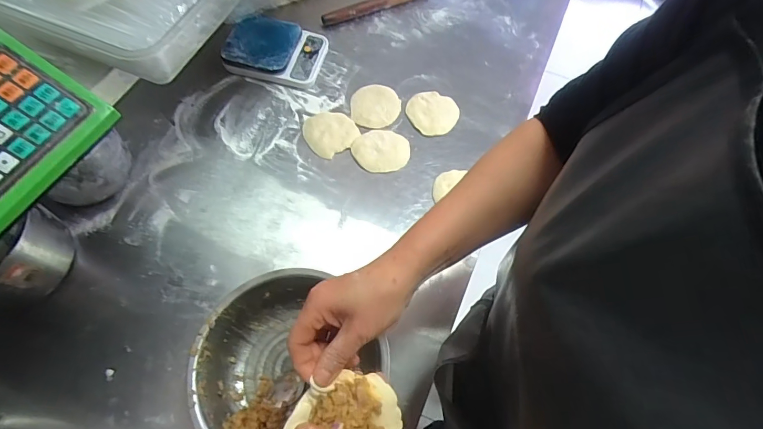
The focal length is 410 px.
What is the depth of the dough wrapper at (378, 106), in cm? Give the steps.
Edge pixels: (349, 106), (401, 106)
Physical span ≈ 9.8 cm
Apparent span = 401 - 349 = 52 px
Depth = focal length · physical span / apparent span = 410 · 9.8 / 52 = 77.3 cm
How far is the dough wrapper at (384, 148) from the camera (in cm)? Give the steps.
Edge pixels: (350, 151), (410, 151)
Physical span ≈ 10.8 cm
Apparent span = 410 - 350 = 60 px
Depth = focal length · physical span / apparent span = 410 · 10.8 / 60 = 73.8 cm
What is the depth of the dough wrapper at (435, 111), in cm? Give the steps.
Edge pixels: (405, 112), (460, 112)
Physical span ≈ 10.5 cm
Apparent span = 460 - 405 = 55 px
Depth = focal length · physical span / apparent span = 410 · 10.5 / 55 = 78.3 cm
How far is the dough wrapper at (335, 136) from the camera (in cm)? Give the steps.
Edge pixels: (308, 145), (351, 119)
Physical span ≈ 9.2 cm
Apparent span = √((351 - 308)² + (145 - 119)²) = 50 px
Depth = focal length · physical span / apparent span = 410 · 9.2 / 50 = 75.4 cm
